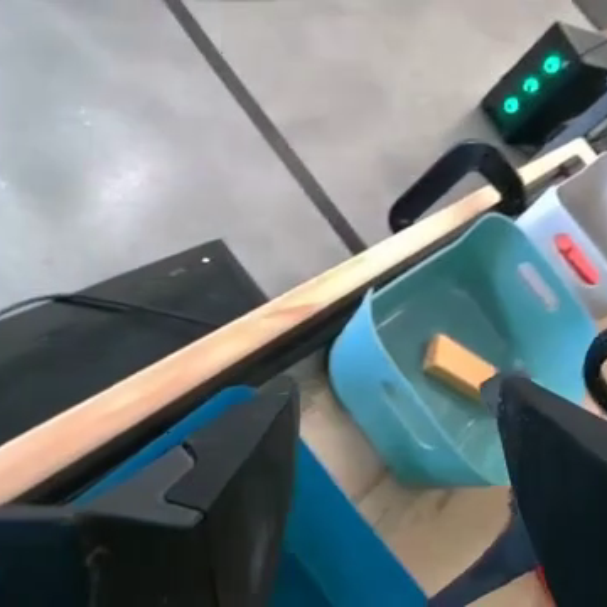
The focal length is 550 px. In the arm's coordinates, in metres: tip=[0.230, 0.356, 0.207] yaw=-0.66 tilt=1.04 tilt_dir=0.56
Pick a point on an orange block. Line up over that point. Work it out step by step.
Orange block: at (457, 365)
Where the gripper would land: (163, 564)
Gap right in the image: about 0.190 m
Gap up in the image: about 0.154 m
Image right, in the arm's axes = (cos(yaw), sin(yaw)) = (cos(-0.66), sin(-0.66)) = (0.790, -0.613)
Image up, in the arm's axes = (-sin(yaw), cos(yaw)) = (0.613, 0.790)
Move = gap right * image right + gap up * image up = 0.190 * (0.790, -0.613) + 0.154 * (0.613, 0.790) = (0.245, 0.005) m
Target = tip + move = (0.230, 0.356) + (0.245, 0.005) = (0.475, 0.361) m
Length of the move = sqrt(0.245^2 + 0.005^2) = 0.245 m
Lined up before the move (within 0.02 m)? 0.245 >= 0.02, so no
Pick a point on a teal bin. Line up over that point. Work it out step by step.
Teal bin: at (425, 338)
Where the gripper would land: (163, 564)
Gap right in the image: about 0.171 m
Gap up in the image: about 0.178 m
Image right, in the arm's axes = (cos(yaw), sin(yaw)) = (cos(-0.66), sin(-0.66)) = (0.790, -0.613)
Image up, in the arm's axes = (-sin(yaw), cos(yaw)) = (0.613, 0.790)
Move = gap right * image right + gap up * image up = 0.171 * (0.790, -0.613) + 0.178 * (0.613, 0.790) = (0.244, 0.036) m
Target = tip + move = (0.230, 0.356) + (0.244, 0.036) = (0.474, 0.392) m
Length of the move = sqrt(0.244^2 + 0.036^2) = 0.247 m
Lined up before the move (within 0.02 m)? 0.247 >= 0.02, so no
